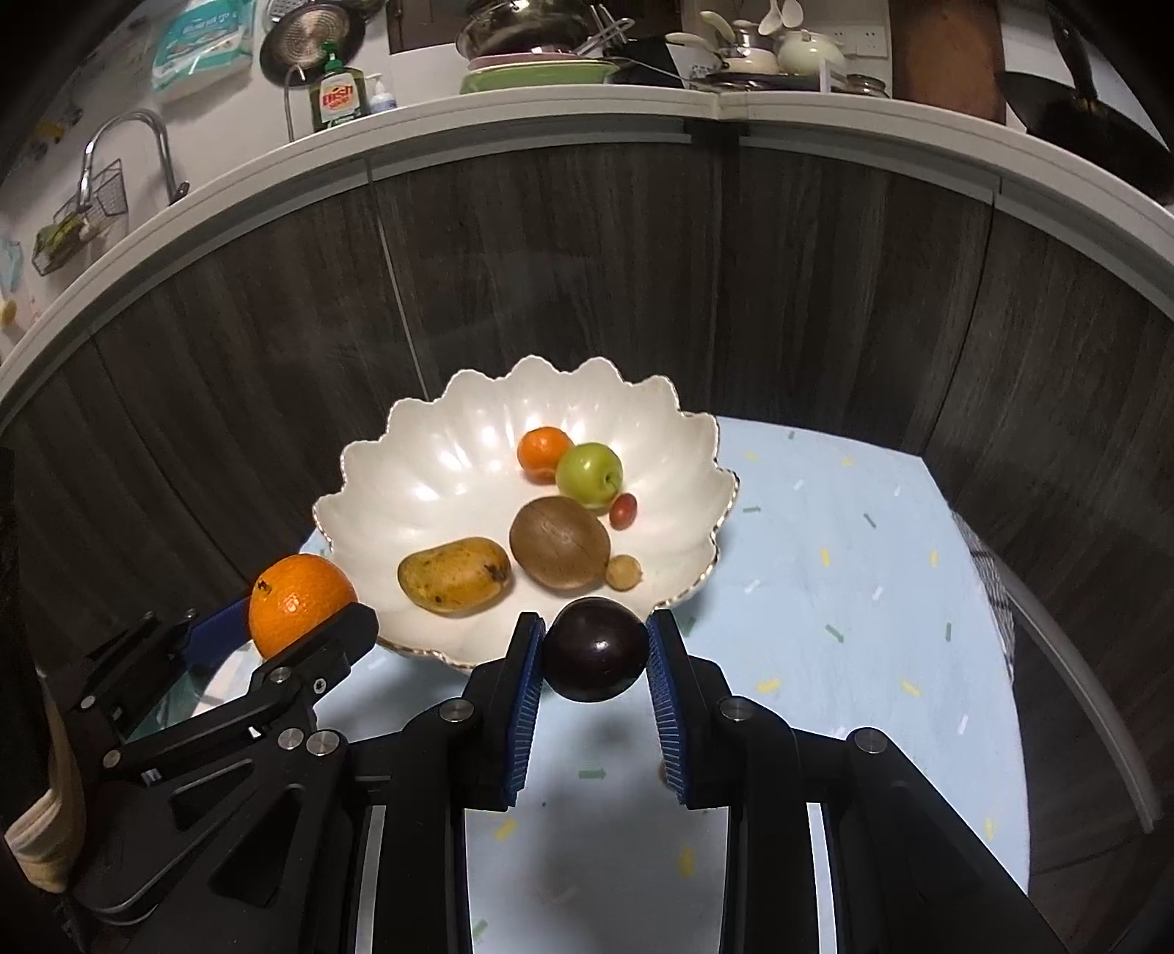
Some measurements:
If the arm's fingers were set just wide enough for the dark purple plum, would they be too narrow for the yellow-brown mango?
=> yes
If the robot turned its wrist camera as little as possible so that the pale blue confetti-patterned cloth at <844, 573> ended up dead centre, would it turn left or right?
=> right
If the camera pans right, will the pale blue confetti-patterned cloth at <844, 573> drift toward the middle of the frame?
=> yes
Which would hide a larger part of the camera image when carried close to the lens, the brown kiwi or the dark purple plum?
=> the brown kiwi
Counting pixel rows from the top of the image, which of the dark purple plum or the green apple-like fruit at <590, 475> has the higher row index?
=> the dark purple plum
